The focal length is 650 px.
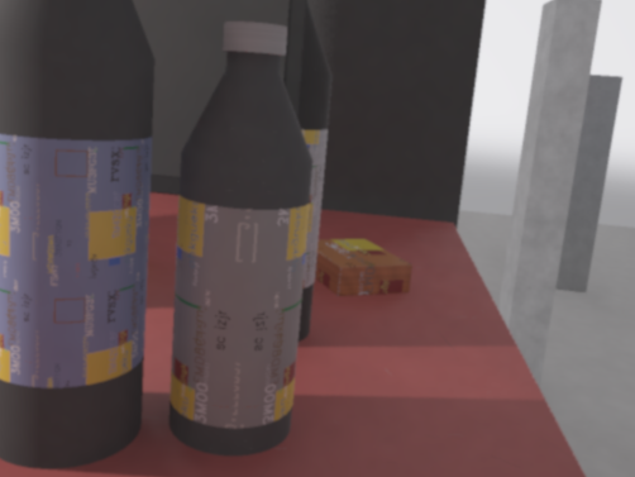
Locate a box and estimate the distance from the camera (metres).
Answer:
(361, 268), 0.578 metres

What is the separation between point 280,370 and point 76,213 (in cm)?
12.4

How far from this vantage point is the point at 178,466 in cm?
30.8

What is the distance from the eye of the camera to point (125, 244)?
0.291 metres

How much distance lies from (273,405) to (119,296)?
0.306 ft

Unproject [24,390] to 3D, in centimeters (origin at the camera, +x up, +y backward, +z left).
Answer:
(-6.7, -28.6, 13.0)

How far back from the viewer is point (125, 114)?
27.5cm

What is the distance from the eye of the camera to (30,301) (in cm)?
27.6

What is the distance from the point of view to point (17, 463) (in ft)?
0.967

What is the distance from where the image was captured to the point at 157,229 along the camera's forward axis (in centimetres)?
75.3

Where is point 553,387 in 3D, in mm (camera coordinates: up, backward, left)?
(-450, -2052, -711)

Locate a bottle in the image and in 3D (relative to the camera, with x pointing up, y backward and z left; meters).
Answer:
[240, 254], at (-0.007, -0.297, 0.035)

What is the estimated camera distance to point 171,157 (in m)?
0.394

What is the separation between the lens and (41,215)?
0.877 ft
